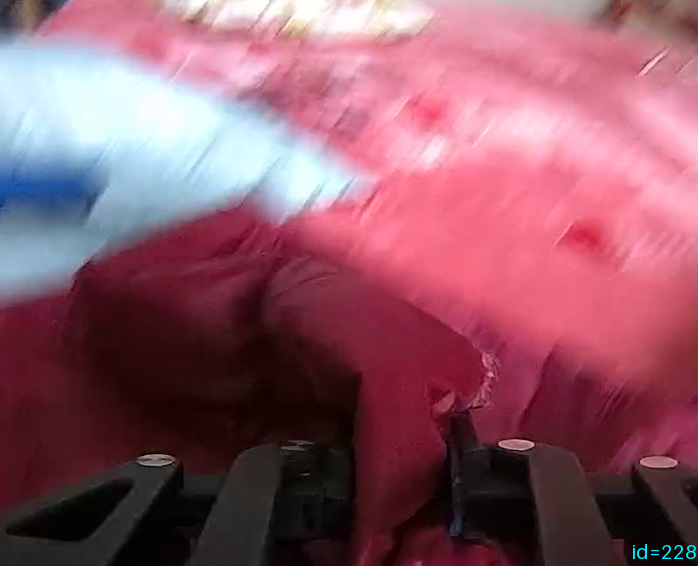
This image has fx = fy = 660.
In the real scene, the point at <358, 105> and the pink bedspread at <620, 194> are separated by 275 millimetres, point to point.
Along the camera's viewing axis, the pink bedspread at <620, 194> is 565 millimetres out.
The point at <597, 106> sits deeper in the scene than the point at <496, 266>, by 323 millimetres.
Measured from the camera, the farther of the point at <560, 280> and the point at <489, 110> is the point at <489, 110>.
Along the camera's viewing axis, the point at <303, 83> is 660 millimetres out.
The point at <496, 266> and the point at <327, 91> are 308 millimetres apart.
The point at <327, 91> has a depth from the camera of 654 millimetres.
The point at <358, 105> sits 642 millimetres from the camera.
